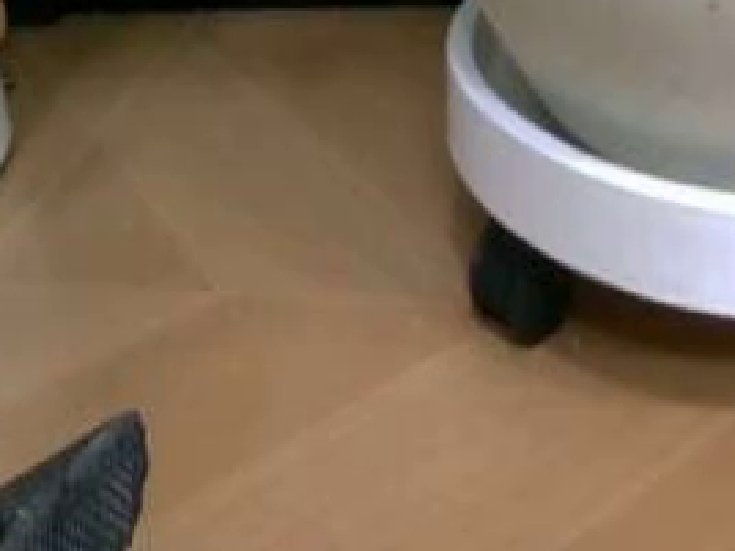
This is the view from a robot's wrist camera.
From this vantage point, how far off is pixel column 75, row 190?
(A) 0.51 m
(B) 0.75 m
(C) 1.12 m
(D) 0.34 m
B

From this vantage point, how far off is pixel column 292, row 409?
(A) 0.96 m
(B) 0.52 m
B

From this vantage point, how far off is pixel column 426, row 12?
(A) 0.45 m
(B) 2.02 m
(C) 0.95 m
C

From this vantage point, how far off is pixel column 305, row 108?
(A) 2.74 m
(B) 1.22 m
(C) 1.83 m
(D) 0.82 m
D

